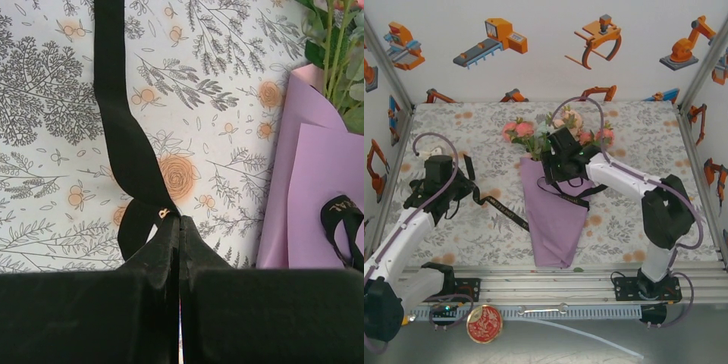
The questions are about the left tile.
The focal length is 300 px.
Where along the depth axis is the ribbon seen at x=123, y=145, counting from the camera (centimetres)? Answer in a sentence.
Along the camera's viewing axis, the ribbon seen at x=123, y=145 is 25 centimetres out.

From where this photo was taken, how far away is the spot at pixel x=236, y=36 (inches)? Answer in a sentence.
The estimated depth of the spot at pixel x=236, y=36 from the camera is 12 inches.

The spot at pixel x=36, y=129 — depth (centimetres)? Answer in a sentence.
The distance from the camera to the spot at pixel x=36, y=129 is 22 centimetres.

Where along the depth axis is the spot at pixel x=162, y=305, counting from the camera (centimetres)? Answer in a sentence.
The spot at pixel x=162, y=305 appears at a camera distance of 5 centimetres.

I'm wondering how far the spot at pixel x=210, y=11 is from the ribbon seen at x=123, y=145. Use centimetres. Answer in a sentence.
The distance of the ribbon seen at x=123, y=145 from the spot at pixel x=210, y=11 is about 15 centimetres.

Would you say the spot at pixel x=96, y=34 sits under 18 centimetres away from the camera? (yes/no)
No.

